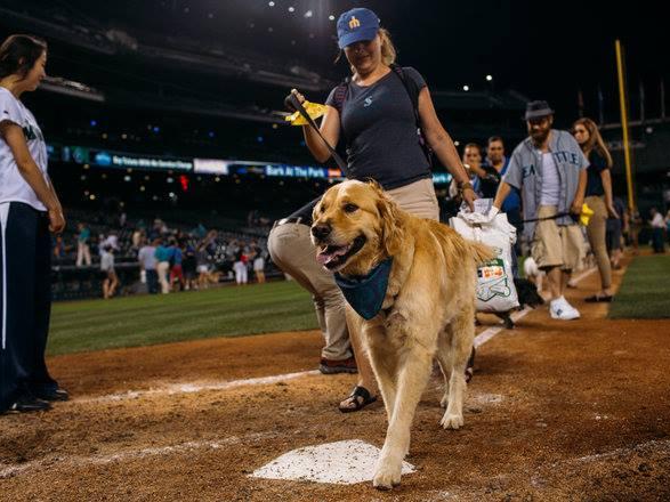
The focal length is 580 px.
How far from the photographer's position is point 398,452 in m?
2.30

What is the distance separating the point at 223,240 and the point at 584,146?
30382mm

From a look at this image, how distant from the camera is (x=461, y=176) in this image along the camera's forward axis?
3.88m

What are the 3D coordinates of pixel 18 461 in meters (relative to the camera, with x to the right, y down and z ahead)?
(-1.53, 1.02, 2.75)

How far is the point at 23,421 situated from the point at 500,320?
16.9 ft

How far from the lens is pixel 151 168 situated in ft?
121

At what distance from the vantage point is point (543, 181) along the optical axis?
6770 mm

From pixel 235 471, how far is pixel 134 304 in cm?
1484

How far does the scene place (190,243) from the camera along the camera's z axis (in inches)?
1019

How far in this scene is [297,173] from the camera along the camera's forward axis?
4531 cm

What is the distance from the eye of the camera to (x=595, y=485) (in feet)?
6.79

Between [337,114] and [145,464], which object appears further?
[337,114]

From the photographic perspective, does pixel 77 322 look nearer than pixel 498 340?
No

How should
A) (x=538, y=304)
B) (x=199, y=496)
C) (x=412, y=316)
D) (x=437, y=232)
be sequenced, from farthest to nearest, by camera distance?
(x=538, y=304)
(x=437, y=232)
(x=412, y=316)
(x=199, y=496)

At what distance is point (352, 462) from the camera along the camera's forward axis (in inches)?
98.8

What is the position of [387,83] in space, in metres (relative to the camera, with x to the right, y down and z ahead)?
(0.33, -1.05, 3.62)

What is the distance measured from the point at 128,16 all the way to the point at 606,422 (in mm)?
43364

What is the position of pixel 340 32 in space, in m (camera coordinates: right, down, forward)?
(0.03, -1.33, 3.51)

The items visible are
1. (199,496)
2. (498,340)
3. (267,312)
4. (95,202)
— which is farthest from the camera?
(95,202)

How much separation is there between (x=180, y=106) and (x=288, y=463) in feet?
128

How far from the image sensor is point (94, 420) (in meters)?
3.52

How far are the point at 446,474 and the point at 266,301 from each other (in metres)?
11.2

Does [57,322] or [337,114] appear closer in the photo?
[337,114]
